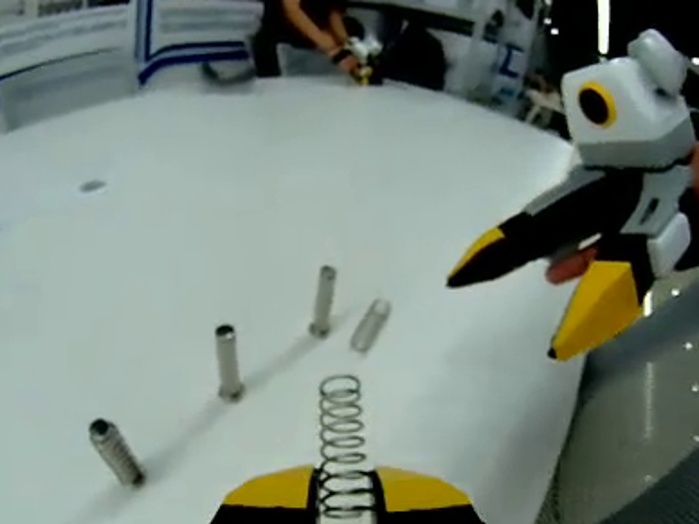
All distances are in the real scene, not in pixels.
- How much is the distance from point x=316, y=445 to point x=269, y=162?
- 44.6 centimetres
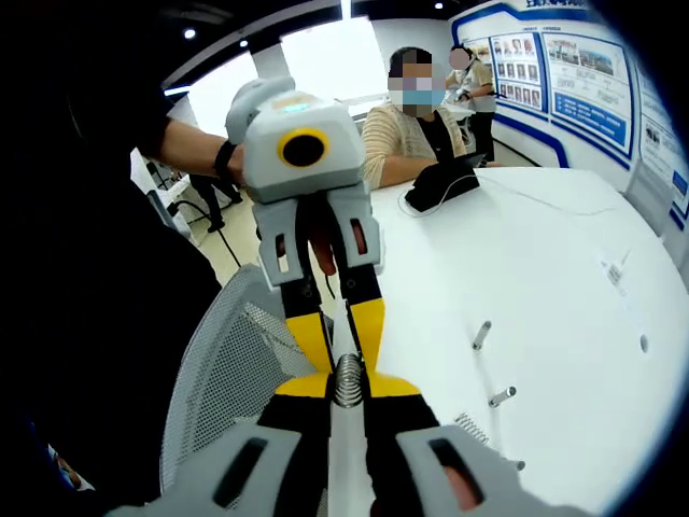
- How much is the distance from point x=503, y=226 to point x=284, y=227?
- 46.1 centimetres
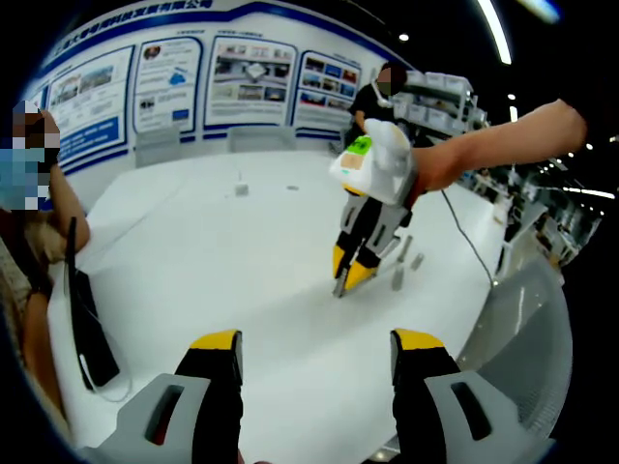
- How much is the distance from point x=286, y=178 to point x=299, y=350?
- 60.7 centimetres
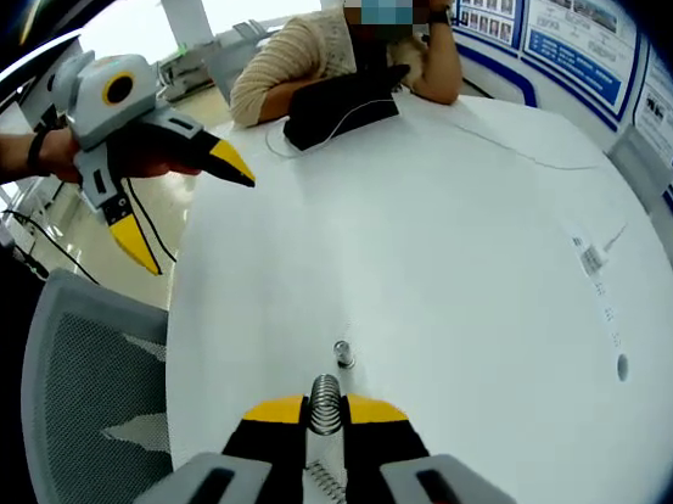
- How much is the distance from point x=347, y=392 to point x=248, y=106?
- 50.7 centimetres
